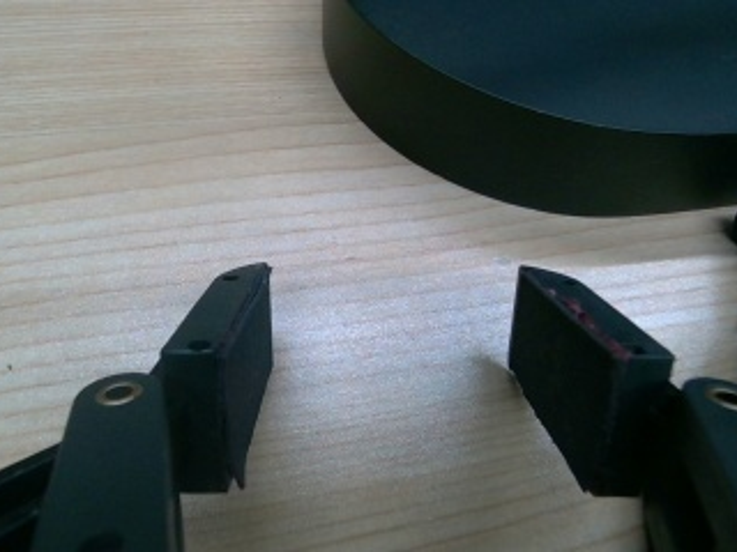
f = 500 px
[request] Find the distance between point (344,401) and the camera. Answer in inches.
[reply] About 4.1 inches from the camera.
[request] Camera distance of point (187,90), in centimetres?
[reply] 14.9 centimetres.
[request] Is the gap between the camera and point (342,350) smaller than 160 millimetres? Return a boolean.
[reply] true
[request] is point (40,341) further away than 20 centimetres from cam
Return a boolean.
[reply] false
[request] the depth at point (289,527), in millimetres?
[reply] Roughly 91 millimetres from the viewpoint.
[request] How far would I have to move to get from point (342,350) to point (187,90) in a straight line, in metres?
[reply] roughly 0.096 metres
